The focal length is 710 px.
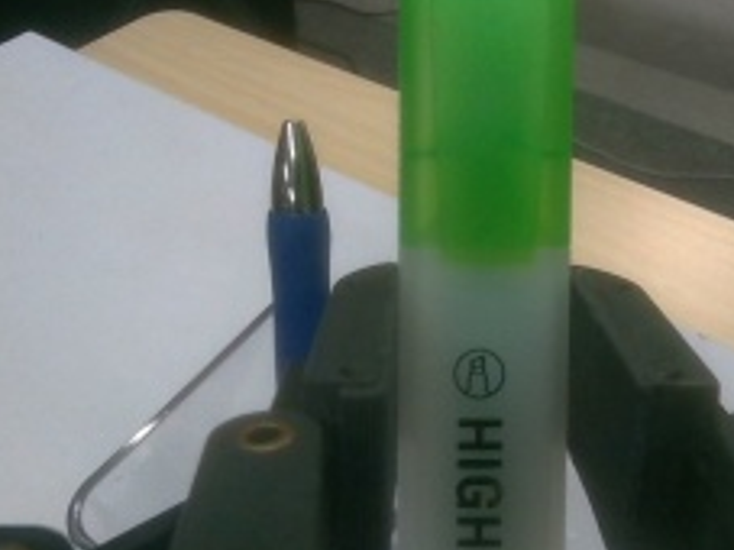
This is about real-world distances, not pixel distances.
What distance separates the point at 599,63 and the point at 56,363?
1.679m

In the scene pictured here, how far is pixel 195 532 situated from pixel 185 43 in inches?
17.47

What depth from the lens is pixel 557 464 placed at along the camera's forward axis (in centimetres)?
8.1

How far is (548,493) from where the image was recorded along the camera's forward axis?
80 millimetres

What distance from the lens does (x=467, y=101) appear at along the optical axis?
76mm

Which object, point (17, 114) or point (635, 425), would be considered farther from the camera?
point (17, 114)

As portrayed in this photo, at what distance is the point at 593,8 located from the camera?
6.147ft

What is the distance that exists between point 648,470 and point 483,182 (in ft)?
0.113

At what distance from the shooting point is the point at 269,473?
2.50 inches

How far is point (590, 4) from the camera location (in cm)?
189.2

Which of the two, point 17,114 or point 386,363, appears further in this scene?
point 17,114

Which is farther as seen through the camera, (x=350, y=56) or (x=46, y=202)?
(x=350, y=56)

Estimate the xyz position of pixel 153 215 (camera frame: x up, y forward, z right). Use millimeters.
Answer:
(26, 315, -93)

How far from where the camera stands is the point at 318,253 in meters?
0.132

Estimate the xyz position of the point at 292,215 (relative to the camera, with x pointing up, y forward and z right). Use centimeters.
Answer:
(1.1, 12.9, -1.3)

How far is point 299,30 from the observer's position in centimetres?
182.0
